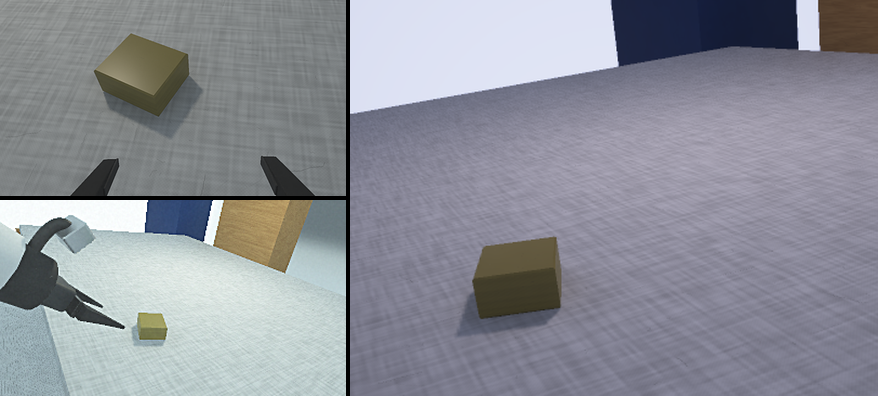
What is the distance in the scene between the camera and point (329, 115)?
0.785ft

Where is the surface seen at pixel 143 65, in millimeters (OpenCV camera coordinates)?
(-26, -29, 251)

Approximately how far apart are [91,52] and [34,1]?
139 millimetres

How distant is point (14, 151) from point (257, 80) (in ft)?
0.74

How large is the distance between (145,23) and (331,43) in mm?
206

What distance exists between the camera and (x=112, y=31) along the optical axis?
33.0 centimetres

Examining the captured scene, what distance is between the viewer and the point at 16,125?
261mm

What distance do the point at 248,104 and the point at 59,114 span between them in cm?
17.5

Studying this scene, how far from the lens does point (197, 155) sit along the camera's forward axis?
0.747 ft

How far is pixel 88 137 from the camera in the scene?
24.7 centimetres

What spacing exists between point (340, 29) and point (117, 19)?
254 mm

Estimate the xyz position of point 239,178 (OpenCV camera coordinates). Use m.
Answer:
(0.051, 0.061, 0.213)

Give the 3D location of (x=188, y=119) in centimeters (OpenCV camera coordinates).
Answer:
(1.4, 1.9, 24.9)

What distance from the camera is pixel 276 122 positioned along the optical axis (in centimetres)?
24.0

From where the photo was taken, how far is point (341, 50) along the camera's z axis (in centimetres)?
28.3

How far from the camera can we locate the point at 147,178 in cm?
22.0

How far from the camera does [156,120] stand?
0.25 metres
